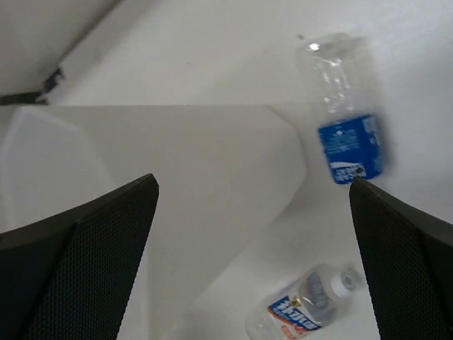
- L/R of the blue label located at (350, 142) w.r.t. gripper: right
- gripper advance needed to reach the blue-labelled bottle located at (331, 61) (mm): 252
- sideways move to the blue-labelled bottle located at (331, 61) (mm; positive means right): 85
